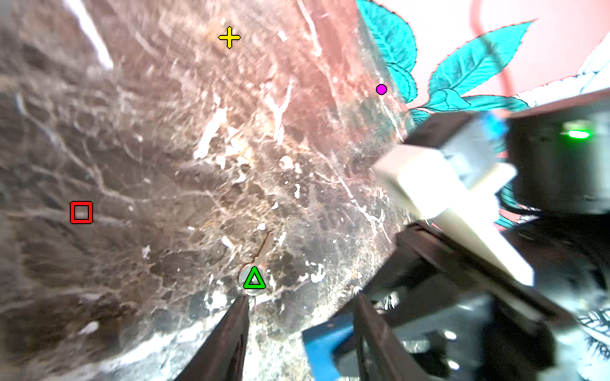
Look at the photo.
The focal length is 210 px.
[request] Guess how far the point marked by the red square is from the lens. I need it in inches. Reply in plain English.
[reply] The camera sees the point marked by the red square at a depth of 3.5 in.
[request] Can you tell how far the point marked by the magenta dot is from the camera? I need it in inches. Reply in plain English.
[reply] The z-distance from the camera to the point marked by the magenta dot is 17.7 in.
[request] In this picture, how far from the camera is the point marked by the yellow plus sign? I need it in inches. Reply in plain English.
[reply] The depth at the point marked by the yellow plus sign is 6.4 in.
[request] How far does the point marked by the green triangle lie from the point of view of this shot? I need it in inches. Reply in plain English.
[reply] From the viewpoint of this photo, the point marked by the green triangle is 5.7 in away.
